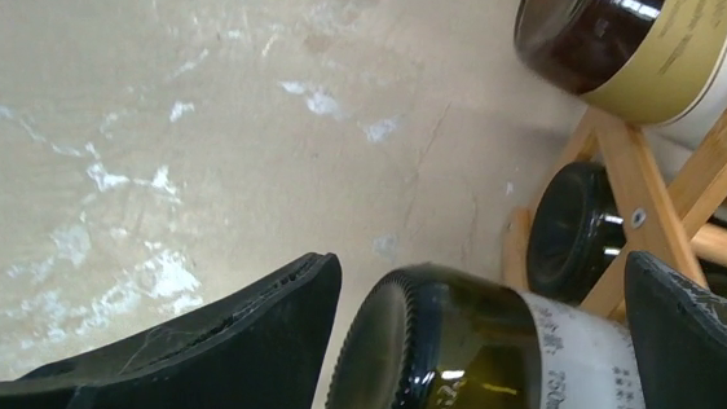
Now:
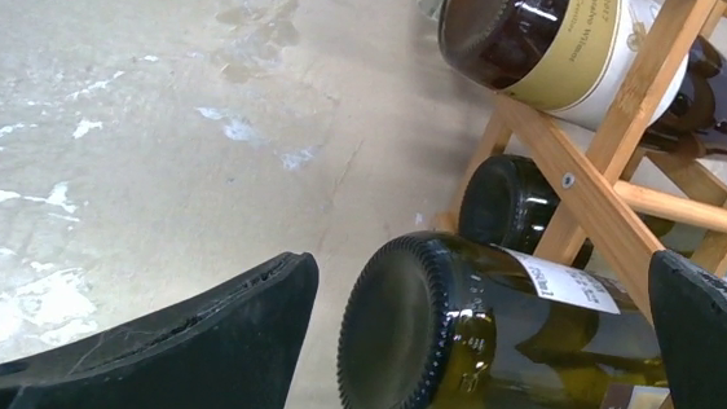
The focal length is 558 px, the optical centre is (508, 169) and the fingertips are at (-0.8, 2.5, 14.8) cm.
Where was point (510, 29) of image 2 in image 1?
[588, 25]
